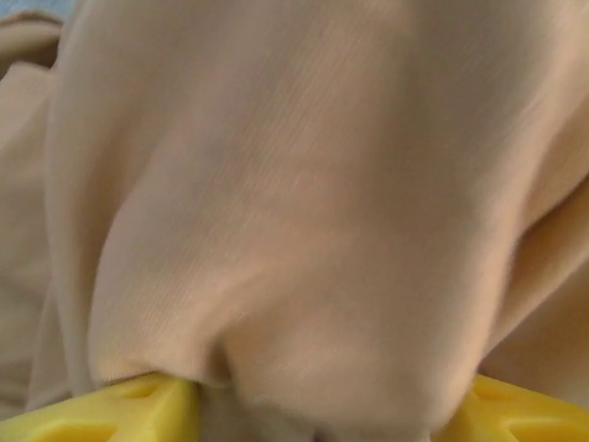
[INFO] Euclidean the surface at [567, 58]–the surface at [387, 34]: 2.3cm
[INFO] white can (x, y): white can not found
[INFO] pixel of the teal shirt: can't see any teal shirt
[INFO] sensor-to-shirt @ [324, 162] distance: 6.7cm
